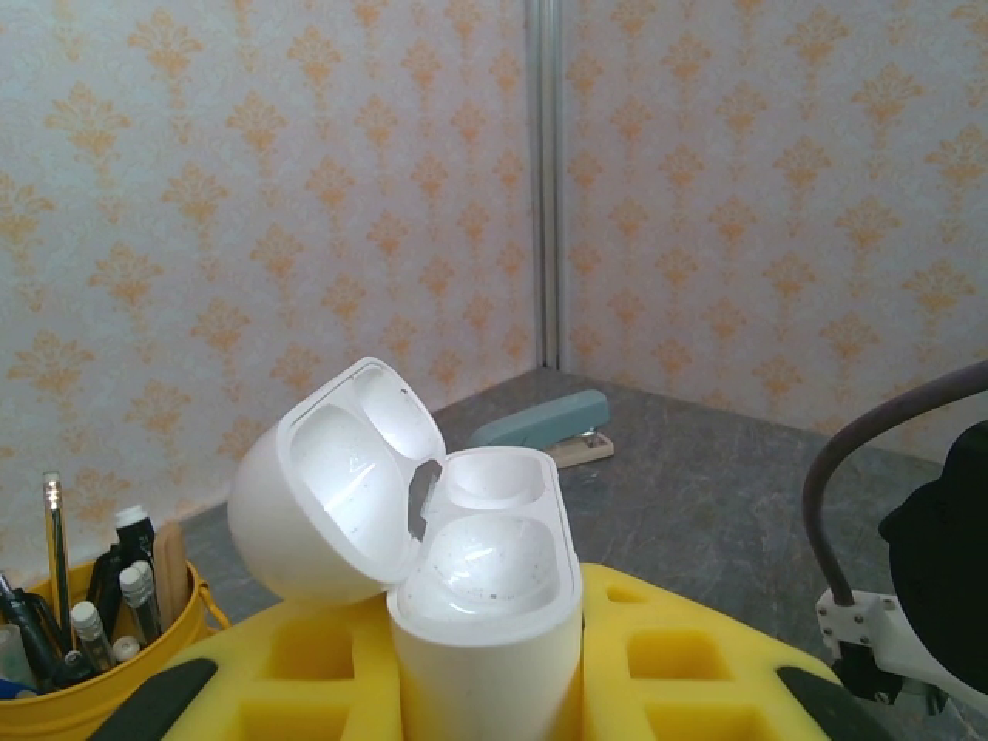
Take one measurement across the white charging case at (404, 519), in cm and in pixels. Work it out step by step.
Actual size ≈ 4.3 cm
Endpoints: (296, 407), (569, 691)
Size in the image = √((569 - 296)² + (691 - 407)²) = 394 px
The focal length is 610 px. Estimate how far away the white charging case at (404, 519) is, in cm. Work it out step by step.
Depth = focal length · actual size / size in the image = 610 · 4.3 / 394 = 6.7 cm
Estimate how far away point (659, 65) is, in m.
0.736
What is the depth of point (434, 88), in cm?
72.7
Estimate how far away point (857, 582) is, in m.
0.433
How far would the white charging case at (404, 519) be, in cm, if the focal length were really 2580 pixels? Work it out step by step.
Depth = focal length · actual size / size in the image = 2580 · 4.3 / 394 = 28.2 cm
